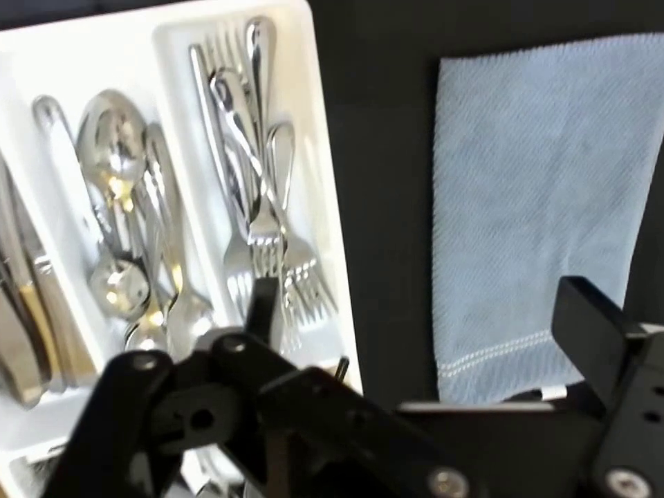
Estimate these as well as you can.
How much farther off is the blue towel at x=544, y=208 than the cutlery holder at x=323, y=166? No need to be exact. Around 3 inches
Depth reading at the point at x=282, y=209? No need to be exact. Around 15 inches
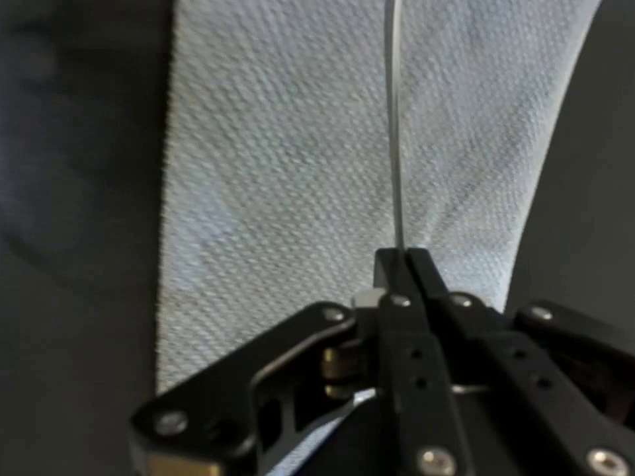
How much farther off is the point at x=262, y=29 than the point at x=626, y=434? No need to be exact. Around 4 inches
Depth reading at the point at x=583, y=255? No need to be exact. Around 13 inches
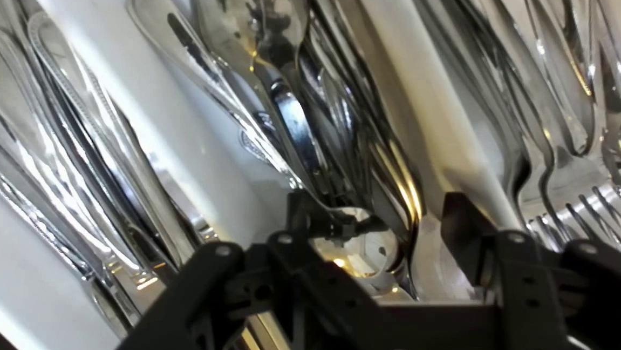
Depth reading at the divider at x=424, y=92? No need to be exact. Around 6 inches
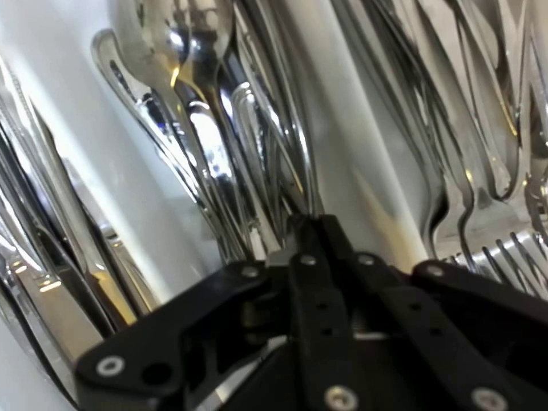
Depth reading at the spoon at x=300, y=137? No need to be exact. Around 7 inches
